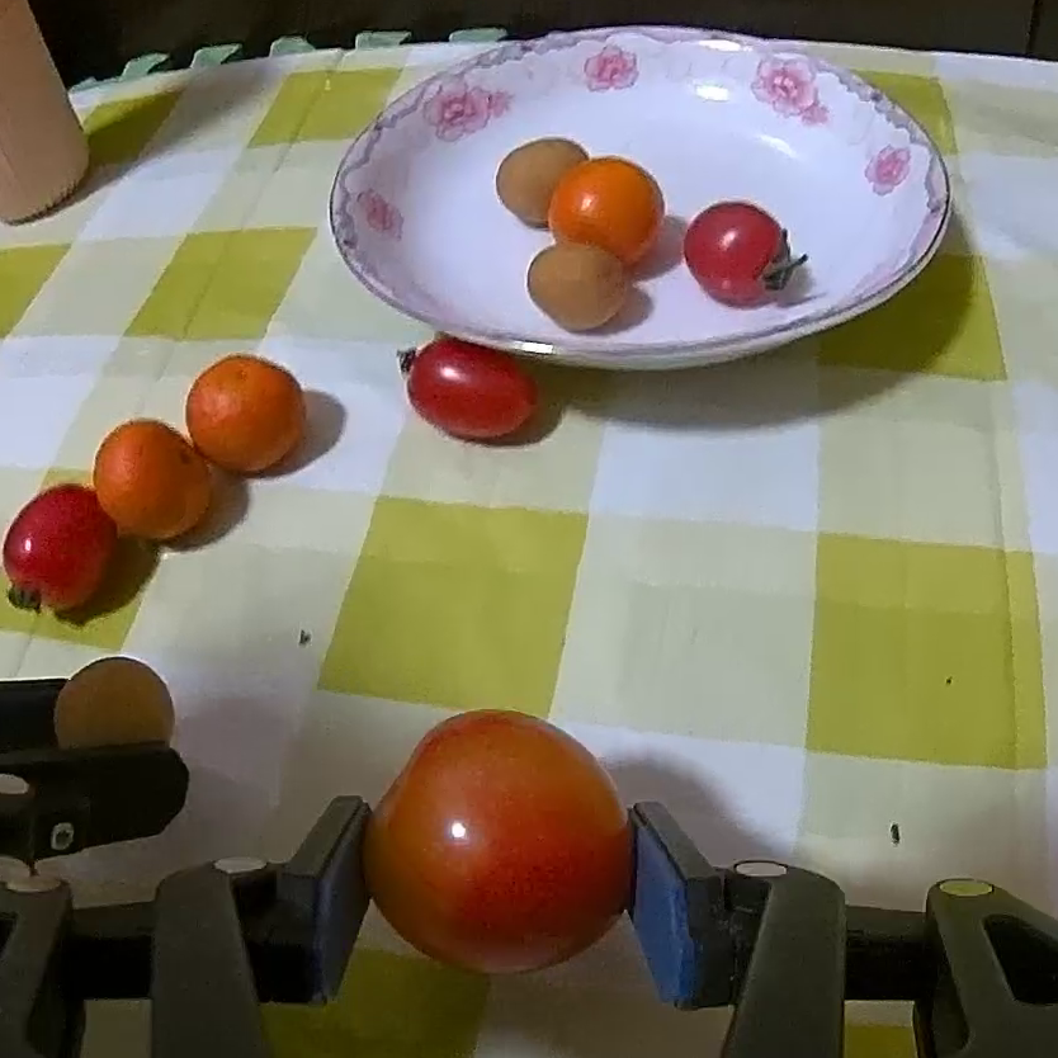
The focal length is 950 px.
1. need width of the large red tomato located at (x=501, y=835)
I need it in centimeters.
around 3.6 cm
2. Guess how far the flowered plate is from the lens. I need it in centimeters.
around 29.3 cm
